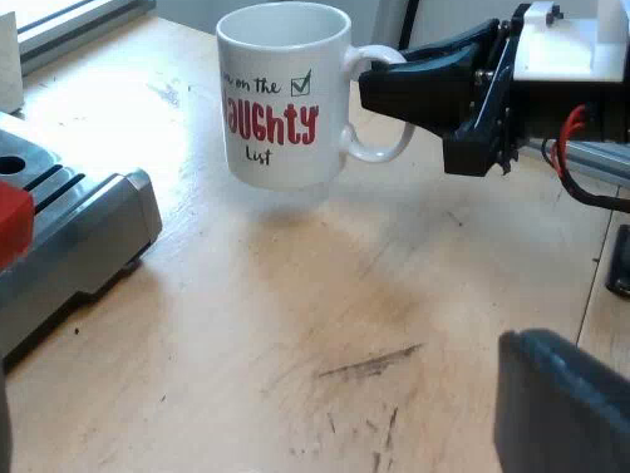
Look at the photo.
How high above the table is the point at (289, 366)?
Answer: It's 0.0 cm up.
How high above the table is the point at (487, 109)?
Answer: Its height is 13.2 cm.
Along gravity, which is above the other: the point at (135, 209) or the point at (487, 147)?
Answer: The point at (487, 147) is higher.
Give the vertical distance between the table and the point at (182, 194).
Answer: It's 0.0 cm up.
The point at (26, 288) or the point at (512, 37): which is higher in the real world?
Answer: It's the point at (512, 37).
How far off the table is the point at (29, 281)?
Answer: Its height is 4.9 cm.
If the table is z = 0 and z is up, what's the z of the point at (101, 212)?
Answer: Its height is 5.4 cm.
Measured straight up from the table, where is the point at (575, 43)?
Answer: Its height is 15.9 cm.
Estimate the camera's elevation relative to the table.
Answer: The camera is at 30.4 cm.
